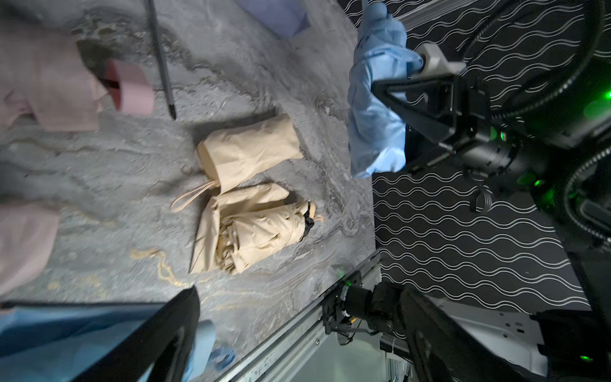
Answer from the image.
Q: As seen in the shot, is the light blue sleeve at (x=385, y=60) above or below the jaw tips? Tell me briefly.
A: In the shot, the light blue sleeve at (x=385, y=60) is above the jaw tips.
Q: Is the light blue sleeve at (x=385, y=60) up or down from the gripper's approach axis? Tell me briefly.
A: You'd move up.
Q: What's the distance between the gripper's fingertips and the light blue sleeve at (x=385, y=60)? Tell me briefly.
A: The gap is 0.222 metres.
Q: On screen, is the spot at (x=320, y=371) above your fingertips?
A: No.
